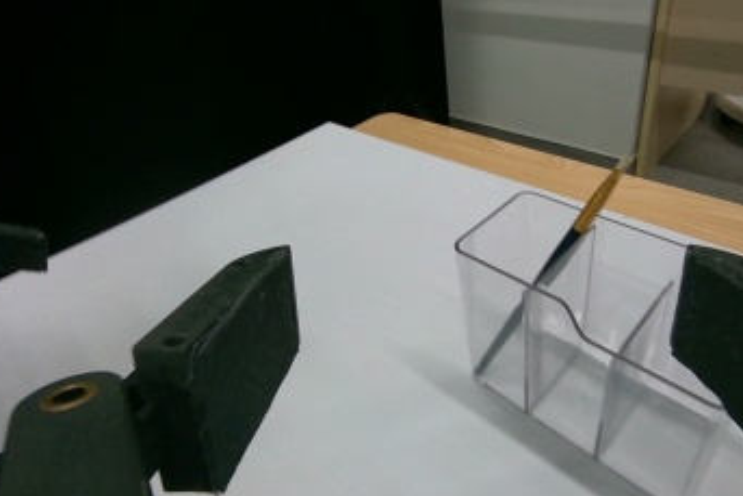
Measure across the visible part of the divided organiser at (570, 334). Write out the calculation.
Physical span ≈ 11.2 cm
Opposite edges: (541, 420), (660, 237)
Span in the image = √((660 - 541)² + (420 - 237)²) = 218 px
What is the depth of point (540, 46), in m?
1.453
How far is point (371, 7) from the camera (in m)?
1.459
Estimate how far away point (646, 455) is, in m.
0.203
